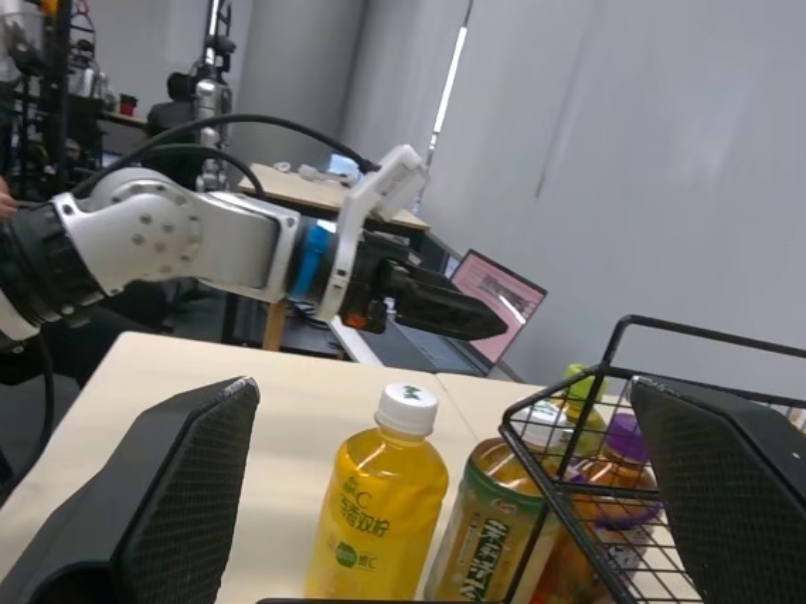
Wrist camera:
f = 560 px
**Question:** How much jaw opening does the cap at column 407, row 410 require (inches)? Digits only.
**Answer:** 1

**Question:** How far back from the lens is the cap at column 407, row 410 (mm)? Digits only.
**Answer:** 285

